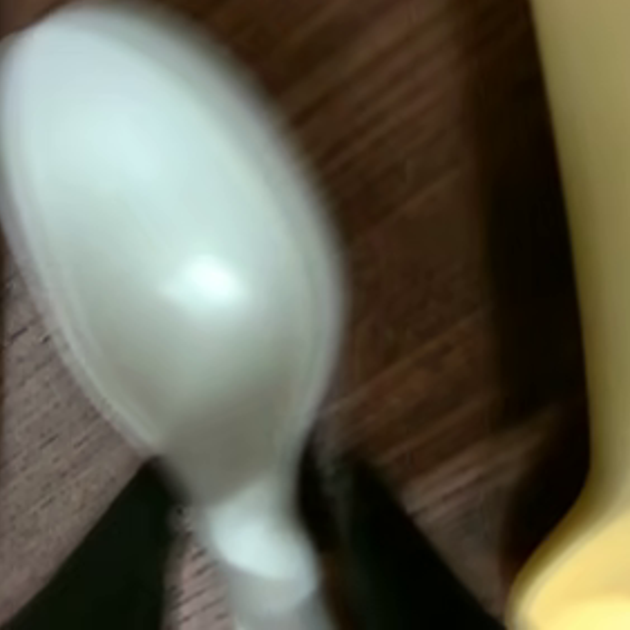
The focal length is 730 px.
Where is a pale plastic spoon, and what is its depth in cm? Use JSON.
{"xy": [153, 195], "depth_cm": 8.4}
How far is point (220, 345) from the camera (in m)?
0.089
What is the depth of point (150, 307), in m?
0.088
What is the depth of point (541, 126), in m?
0.080
